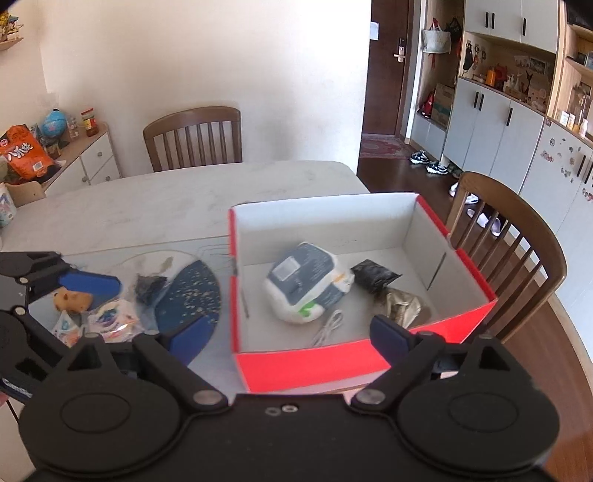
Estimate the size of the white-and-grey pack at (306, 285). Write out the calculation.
Physical size ~ 8.6 cm
Opposite edges: (281, 259), (328, 309)
Size in pixels = sqrt((328 - 281)**2 + (309 - 259)**2) = 69 px
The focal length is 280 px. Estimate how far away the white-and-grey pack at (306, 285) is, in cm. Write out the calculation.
Depth = focal length * physical size / size in pixels = 280 * 8.6 / 69 = 34.9 cm
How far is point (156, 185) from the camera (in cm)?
62.4
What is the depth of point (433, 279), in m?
0.365
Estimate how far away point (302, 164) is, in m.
0.682
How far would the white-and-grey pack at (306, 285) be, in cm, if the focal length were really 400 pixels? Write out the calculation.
Depth = focal length * physical size / size in pixels = 400 * 8.6 / 69 = 49.9 cm
